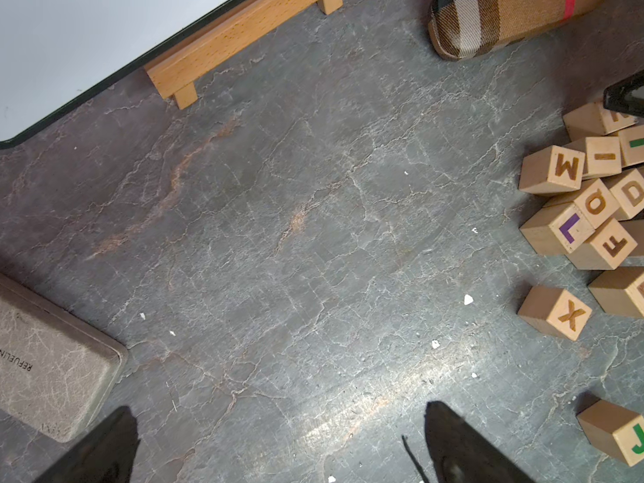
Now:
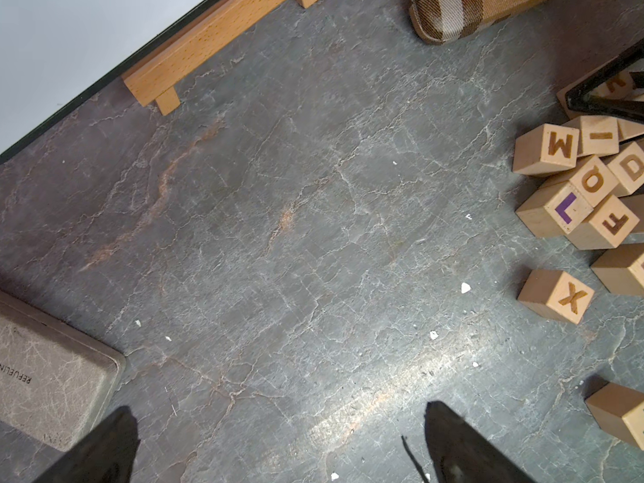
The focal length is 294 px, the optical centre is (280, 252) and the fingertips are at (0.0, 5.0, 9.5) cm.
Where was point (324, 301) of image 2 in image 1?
[330, 304]
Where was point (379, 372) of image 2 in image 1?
[381, 378]
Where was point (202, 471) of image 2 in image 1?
[199, 469]
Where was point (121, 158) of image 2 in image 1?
[134, 149]
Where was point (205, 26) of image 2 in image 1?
[231, 24]
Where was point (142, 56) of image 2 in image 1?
[166, 49]
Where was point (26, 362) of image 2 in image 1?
[28, 349]
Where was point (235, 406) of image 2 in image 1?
[236, 405]
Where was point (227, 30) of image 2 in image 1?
[252, 29]
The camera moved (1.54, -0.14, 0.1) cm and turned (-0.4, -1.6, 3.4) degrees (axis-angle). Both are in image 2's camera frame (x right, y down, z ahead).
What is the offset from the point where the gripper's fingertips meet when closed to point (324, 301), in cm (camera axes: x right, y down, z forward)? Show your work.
Same point in image 1: (330, 304)
Lens distortion: small
Without the rotation = (330, 304) rotated by (0.4, 1.6, -3.4) degrees = (341, 299)
Disparity in x = 341 − 324 = 17 px
Pixels from centre = 341 − 280 = 61 px
Depth = (focal length × move right − pixels from centre × move ahead) / disparity = (294 × 1.54 − 61 × 0.1) / 17 = (452.76 − 6.1) / 17 = 446.66 / 17 = 26.3 cm
Right of the camera ≈ 3.9 cm
Down from the camera ≈ 4.1 cm
From the fingertips = (right, down, depth) − fingertips = (3.9, 4.1, 26.3) − (0.0, 5.0, 9.5) = (3.9, -0.9, 16.8) cm
Between the fingers? no
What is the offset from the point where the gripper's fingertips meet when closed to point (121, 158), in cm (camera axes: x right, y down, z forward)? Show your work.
Same point in image 1: (134, 149)
Lens distortion: small
Without the rotation = (134, 149) rotated by (0.4, 1.6, -3.4) degrees = (138, 157)
Disparity in x = 138 − 121 = 17 px
Pixels from centre = 138 − 280 = -142 px
Depth = (focal length × move right − pixels from centre × move ahead) / disparity = (294 × 1.54 − (-142) × 0.1) / 17 = (452.76 − (-14.2)) / 17 = 466.96 / 17 = 27.5 cm
Right of the camera ≈ -14.9 cm
Down from the camera ≈ -8.2 cm
From the fingertips = (right, down, depth) − fingertips = (-14.9, -8.2, 27.5) − (0.0, 5.0, 9.5) = (-14.9, -13.2, 18.0) cm
Between the fingers? no
